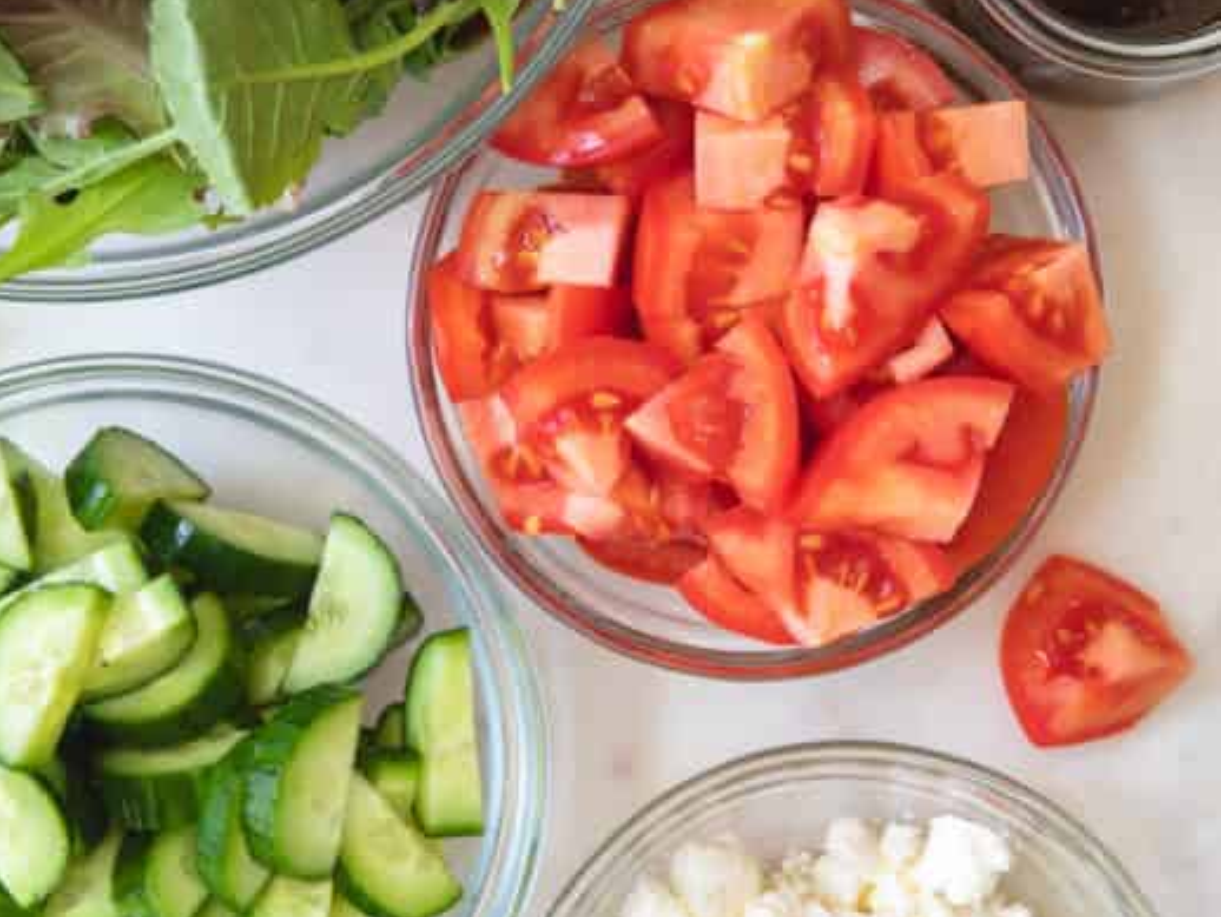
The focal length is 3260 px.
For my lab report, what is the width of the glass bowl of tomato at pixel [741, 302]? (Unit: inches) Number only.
5.6

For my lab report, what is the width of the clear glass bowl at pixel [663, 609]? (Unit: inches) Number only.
5.7

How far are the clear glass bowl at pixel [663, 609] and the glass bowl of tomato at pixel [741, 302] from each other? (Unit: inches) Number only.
2.9

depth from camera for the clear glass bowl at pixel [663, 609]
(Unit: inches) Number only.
26.8

